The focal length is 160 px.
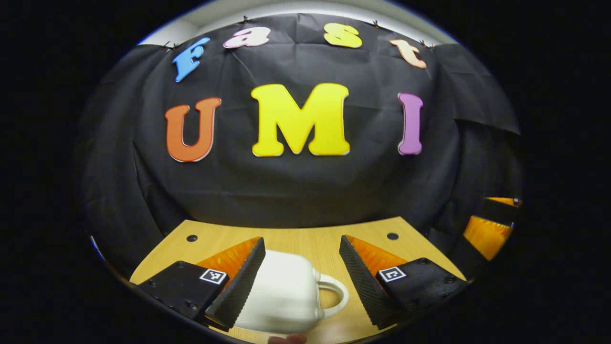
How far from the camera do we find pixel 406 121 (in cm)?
49.0

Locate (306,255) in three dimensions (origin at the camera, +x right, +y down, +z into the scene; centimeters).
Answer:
(0.6, 31.0, 43.7)

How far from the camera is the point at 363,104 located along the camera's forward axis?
1.558 ft

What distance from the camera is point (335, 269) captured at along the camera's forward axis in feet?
1.206

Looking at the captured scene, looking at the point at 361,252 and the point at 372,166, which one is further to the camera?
the point at 372,166

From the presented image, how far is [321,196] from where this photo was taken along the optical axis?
1.834 ft

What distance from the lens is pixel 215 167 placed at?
20.27 inches

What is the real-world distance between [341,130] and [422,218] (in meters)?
0.702

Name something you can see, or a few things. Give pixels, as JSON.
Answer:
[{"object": "white suitcase", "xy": [281, 298]}]

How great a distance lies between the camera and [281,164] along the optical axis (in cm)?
52.2

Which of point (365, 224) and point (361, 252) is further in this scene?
point (365, 224)

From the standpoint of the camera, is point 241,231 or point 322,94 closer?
point 322,94

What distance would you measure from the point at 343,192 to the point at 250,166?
360mm

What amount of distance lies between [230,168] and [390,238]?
0.688m

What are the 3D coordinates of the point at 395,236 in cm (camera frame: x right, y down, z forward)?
(36.4, 28.4, 48.1)

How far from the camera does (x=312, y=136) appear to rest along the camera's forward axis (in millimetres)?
502

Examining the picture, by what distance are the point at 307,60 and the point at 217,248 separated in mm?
862

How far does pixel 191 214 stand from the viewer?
55.6 centimetres
